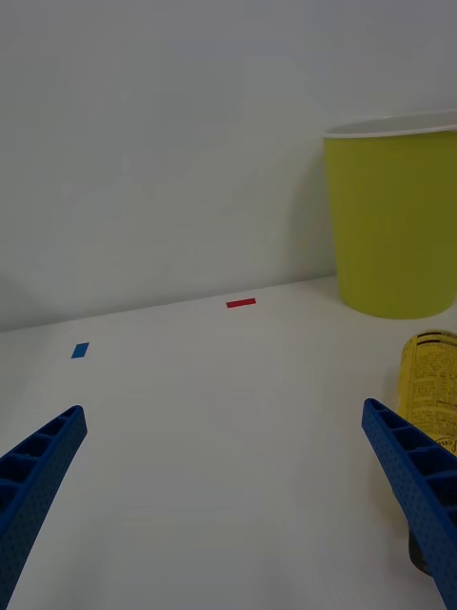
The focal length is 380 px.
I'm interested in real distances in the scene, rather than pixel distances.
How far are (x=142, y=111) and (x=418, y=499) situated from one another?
1.756 ft

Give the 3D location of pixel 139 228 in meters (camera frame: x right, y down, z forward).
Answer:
(-0.134, -0.120, 0.570)

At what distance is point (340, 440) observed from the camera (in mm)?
328

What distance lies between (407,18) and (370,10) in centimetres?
5.2

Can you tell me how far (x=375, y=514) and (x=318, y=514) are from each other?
0.132 feet

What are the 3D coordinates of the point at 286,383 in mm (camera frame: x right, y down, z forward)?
(64, 83, 407)

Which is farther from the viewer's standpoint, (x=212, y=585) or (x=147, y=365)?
(x=147, y=365)

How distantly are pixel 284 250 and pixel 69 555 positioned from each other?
481 mm

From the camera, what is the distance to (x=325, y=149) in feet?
1.481

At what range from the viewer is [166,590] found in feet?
0.797

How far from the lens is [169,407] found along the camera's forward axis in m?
0.400

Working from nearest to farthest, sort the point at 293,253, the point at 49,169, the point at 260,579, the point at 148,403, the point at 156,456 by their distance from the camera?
the point at 260,579
the point at 156,456
the point at 148,403
the point at 49,169
the point at 293,253

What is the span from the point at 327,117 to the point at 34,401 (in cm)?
53.5

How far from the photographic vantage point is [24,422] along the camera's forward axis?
40.9 centimetres

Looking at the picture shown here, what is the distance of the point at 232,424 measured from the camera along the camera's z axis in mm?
364

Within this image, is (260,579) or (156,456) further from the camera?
(156,456)

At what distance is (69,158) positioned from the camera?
51.6 centimetres

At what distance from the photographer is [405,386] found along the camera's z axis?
12.33 inches

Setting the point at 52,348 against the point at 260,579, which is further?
the point at 52,348

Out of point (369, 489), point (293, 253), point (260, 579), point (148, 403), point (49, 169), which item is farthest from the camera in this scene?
point (293, 253)

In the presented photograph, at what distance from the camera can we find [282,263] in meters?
0.618

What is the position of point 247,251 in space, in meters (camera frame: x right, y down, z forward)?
(0.032, -0.090, 0.603)

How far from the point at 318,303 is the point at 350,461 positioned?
285mm
